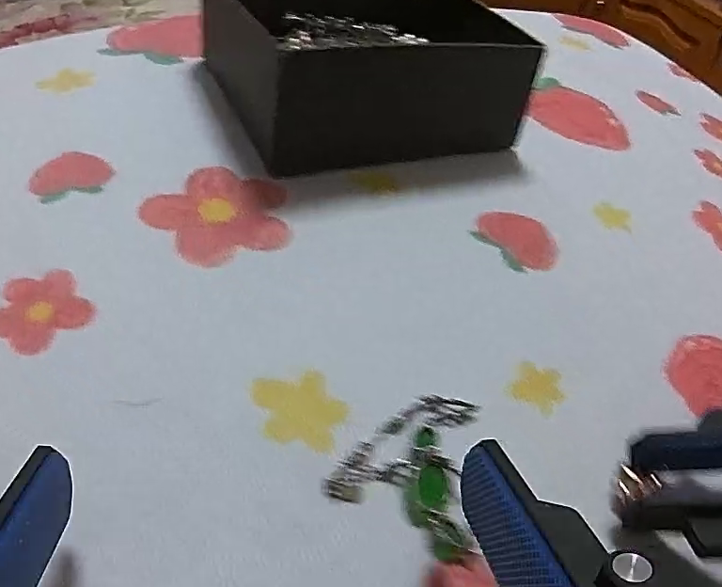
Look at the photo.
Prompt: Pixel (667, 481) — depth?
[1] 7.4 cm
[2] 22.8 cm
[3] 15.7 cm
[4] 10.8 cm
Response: 3

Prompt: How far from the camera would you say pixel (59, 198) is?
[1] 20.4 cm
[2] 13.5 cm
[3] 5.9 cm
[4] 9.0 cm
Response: 1

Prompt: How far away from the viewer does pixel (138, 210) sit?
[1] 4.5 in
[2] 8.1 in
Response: 2

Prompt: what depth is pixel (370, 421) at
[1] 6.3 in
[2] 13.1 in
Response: 1

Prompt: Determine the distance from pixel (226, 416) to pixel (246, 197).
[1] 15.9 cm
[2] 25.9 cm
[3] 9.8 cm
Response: 3

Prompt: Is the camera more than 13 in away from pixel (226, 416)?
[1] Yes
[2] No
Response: 2

